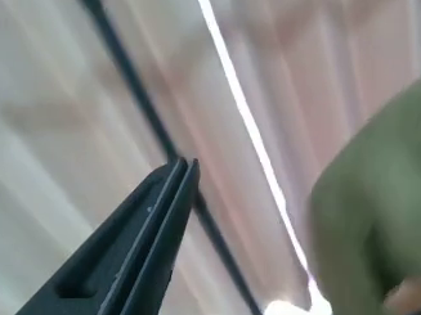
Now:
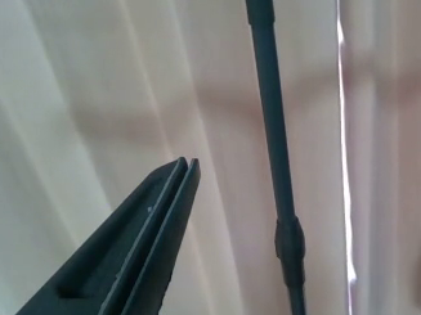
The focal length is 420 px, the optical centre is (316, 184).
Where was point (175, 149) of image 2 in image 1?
[94, 125]
